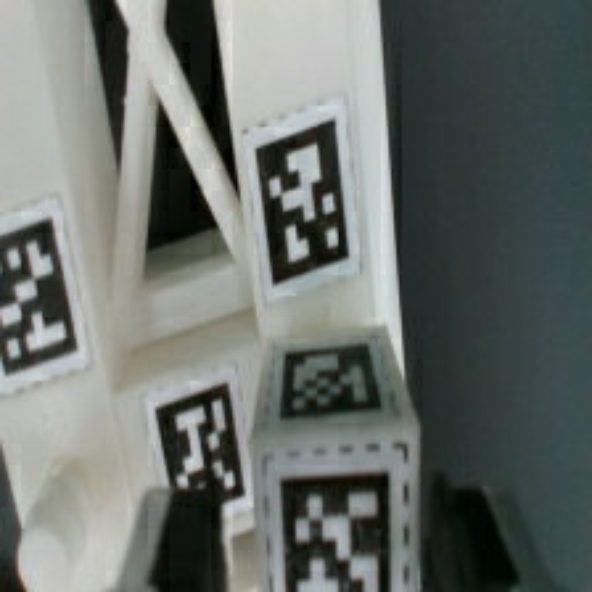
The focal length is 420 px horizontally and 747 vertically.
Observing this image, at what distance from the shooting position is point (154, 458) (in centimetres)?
11.3

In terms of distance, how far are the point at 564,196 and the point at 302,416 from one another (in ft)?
0.615

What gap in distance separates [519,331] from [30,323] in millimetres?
216

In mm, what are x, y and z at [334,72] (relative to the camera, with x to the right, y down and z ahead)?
(8, -30, 101)

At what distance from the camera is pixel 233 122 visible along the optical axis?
101 mm

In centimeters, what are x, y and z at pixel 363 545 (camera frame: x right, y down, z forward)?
(1.2, 2.8, 8.1)

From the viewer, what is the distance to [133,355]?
11.5 cm

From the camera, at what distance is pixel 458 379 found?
0.222 m

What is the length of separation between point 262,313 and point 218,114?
0.326ft

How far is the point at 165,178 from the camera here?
193mm

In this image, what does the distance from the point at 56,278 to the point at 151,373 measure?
26 millimetres

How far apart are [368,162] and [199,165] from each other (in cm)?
8.2

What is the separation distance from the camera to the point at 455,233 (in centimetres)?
20.9

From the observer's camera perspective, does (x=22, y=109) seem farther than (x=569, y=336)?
No

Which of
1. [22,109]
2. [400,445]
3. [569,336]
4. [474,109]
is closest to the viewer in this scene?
[400,445]

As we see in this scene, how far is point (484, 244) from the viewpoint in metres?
0.211

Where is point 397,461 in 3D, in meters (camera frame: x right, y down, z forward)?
(0.018, 0.018, 0.077)

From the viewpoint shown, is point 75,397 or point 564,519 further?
point 564,519

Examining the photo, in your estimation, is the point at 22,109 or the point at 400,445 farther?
the point at 22,109

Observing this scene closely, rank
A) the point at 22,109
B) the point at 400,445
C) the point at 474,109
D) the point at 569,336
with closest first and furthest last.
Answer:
the point at 400,445 → the point at 22,109 → the point at 474,109 → the point at 569,336

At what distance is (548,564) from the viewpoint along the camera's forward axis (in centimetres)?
24.6

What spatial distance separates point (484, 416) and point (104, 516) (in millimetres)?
191

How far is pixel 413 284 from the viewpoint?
21.2 cm
